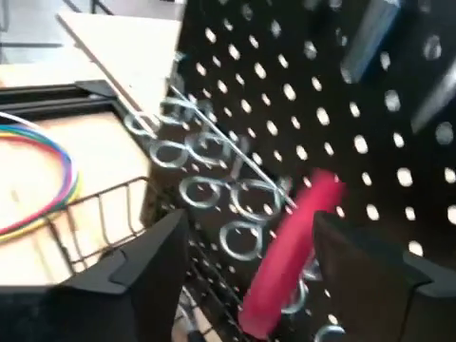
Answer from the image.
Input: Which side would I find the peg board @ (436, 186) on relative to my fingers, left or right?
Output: From what I can see, right.
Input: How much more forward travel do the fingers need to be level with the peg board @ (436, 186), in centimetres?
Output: 2.8 centimetres ahead.
